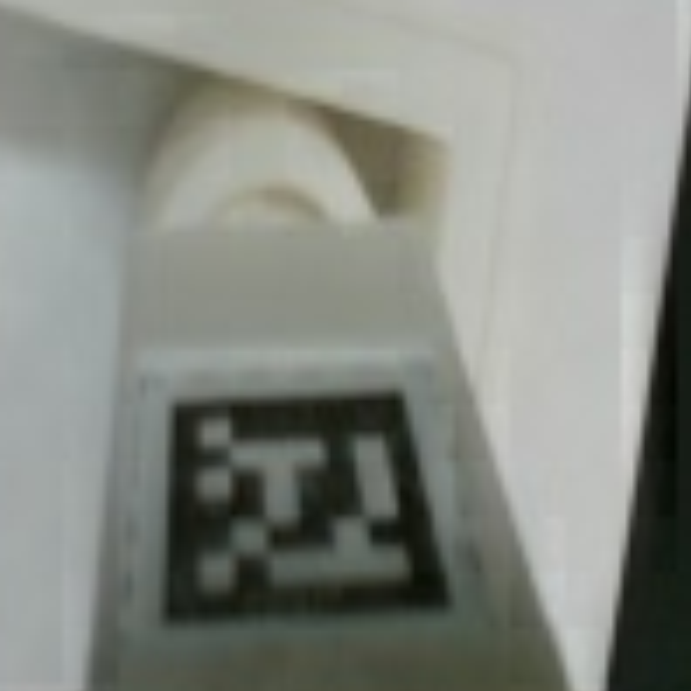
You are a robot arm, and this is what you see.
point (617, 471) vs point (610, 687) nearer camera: point (617, 471)
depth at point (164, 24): 12.0 cm
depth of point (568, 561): 13.8 cm
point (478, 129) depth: 12.7 cm
